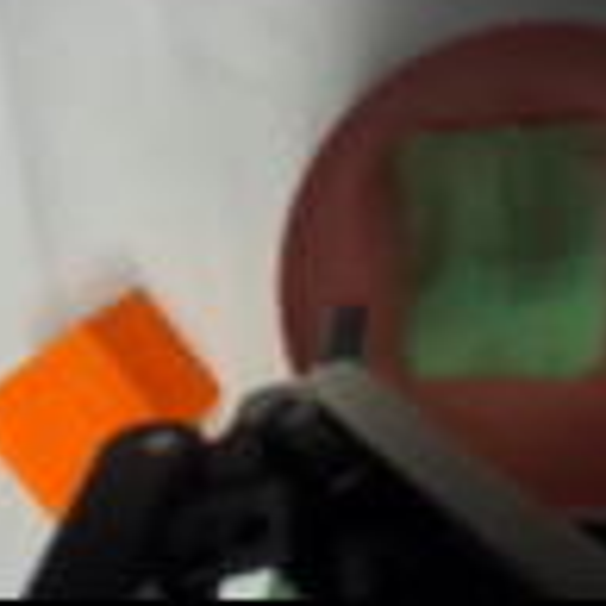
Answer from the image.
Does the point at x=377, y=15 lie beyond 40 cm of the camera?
No.

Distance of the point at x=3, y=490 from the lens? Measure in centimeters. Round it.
About 36 cm.

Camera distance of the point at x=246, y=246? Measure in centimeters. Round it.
31 cm.

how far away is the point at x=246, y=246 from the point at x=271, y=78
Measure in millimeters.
Close to 68 mm.

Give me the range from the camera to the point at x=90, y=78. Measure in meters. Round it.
That's 0.30 m.

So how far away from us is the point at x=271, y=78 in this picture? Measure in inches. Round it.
Maybe 11 in.

